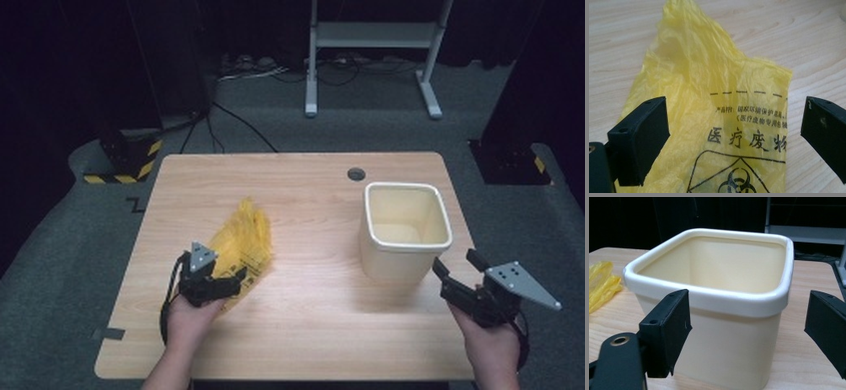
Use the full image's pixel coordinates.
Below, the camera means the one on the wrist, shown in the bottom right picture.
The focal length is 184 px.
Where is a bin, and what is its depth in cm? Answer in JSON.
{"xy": [722, 314], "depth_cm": 16.1}
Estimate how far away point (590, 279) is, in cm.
39.5
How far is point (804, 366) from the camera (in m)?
0.245
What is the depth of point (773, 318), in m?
0.158
